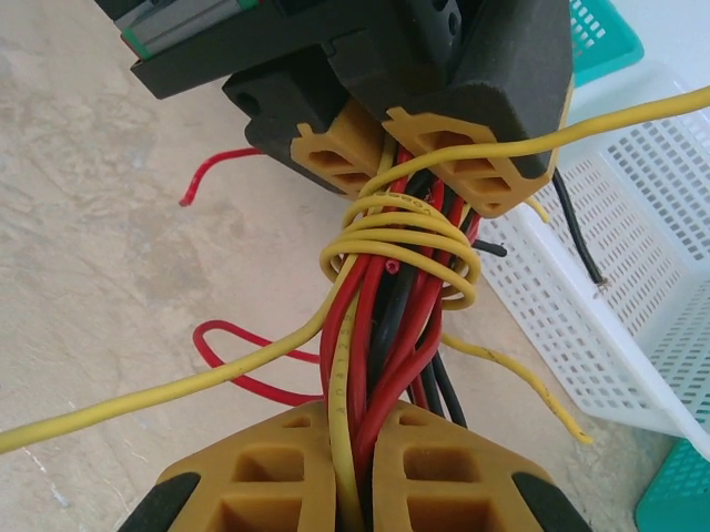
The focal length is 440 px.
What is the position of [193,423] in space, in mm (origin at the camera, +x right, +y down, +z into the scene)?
(-92, 93, 251)

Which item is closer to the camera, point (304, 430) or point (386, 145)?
point (304, 430)

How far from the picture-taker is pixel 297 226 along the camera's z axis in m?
0.331

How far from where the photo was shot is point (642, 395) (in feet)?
0.899

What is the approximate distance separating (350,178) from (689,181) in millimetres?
523

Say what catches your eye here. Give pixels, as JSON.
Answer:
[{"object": "yellow wire coil", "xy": [405, 238]}]

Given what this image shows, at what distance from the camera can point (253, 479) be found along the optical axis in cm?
7.3

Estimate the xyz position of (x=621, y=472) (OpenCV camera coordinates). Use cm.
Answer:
(22.1, 17.2, 35.6)

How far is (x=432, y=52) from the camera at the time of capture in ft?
0.218

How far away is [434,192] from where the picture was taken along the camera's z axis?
10.0 centimetres

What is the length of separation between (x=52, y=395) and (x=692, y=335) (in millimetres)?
503

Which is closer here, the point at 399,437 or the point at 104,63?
the point at 399,437

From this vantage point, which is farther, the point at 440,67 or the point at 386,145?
the point at 386,145

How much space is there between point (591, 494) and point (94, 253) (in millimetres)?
398

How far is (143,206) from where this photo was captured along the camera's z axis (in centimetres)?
29.1

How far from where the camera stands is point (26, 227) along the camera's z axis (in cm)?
25.8

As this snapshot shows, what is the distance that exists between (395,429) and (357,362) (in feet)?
0.044

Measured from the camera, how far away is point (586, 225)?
18.06 inches
